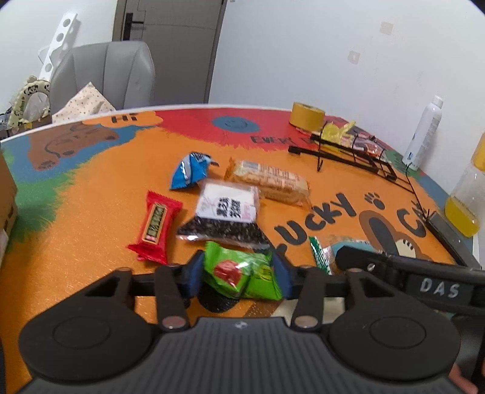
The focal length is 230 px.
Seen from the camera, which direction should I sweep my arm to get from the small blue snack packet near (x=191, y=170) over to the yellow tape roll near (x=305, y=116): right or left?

right

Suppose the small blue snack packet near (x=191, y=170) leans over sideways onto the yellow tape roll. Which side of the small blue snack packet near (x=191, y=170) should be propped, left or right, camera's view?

right

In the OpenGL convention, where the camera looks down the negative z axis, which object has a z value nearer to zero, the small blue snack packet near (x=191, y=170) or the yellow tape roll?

the small blue snack packet

